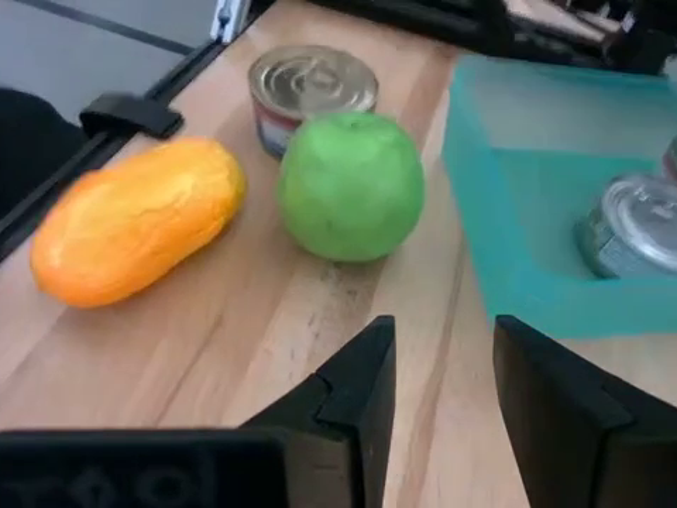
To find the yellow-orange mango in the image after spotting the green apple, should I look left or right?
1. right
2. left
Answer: 2.
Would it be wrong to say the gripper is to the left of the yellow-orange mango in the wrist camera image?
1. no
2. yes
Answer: 2.
